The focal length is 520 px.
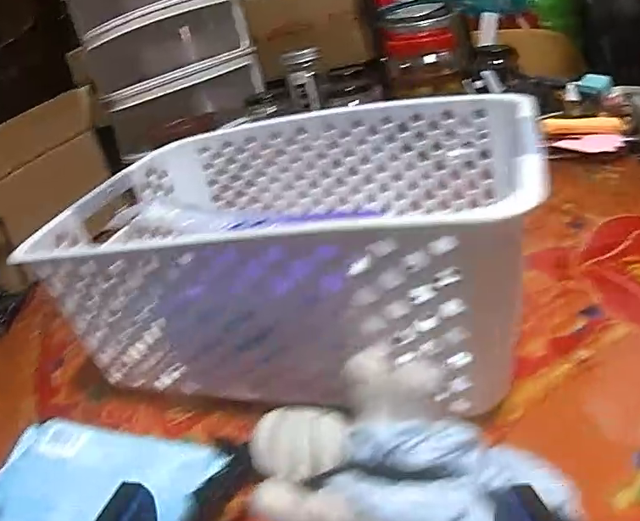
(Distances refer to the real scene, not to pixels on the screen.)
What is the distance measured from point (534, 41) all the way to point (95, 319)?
957 millimetres

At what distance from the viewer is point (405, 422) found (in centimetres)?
20.1

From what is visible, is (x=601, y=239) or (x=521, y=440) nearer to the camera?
(x=521, y=440)

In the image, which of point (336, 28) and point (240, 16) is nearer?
point (240, 16)

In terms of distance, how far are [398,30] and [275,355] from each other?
1.673 ft

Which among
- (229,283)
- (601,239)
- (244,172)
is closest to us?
(229,283)

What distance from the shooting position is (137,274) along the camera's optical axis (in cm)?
24.8

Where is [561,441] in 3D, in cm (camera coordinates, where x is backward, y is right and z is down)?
(-22.8, 12.1, 8.6)

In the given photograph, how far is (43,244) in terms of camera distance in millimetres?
316

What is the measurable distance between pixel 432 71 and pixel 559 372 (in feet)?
1.462

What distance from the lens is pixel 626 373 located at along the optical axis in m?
0.254

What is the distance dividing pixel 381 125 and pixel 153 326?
0.222m

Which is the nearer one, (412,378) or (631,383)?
(412,378)

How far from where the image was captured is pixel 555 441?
229mm

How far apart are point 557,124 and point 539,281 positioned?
0.898ft

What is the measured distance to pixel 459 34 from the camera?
24.27 inches

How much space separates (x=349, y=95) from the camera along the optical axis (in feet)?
1.903

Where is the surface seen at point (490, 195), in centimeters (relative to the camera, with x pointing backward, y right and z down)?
(-37.5, 12.6, -5.1)

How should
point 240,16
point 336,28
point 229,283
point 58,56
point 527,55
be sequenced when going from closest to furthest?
point 229,283, point 240,16, point 527,55, point 336,28, point 58,56

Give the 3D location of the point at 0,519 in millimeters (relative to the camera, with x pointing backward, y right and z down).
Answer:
(-224, -181, 136)

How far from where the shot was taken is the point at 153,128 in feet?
2.343

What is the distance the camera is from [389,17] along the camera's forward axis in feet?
2.089

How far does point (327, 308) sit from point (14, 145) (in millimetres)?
529
